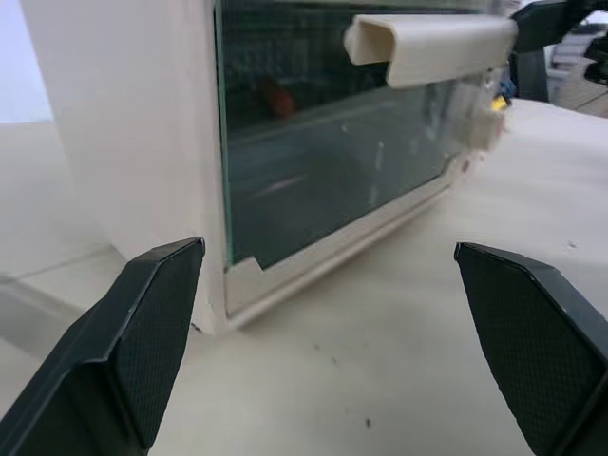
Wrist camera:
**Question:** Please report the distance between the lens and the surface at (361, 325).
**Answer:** ~22.6 centimetres.

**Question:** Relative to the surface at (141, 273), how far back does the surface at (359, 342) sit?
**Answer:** ~14.5 centimetres.

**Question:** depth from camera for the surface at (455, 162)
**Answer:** ~32.3 centimetres.

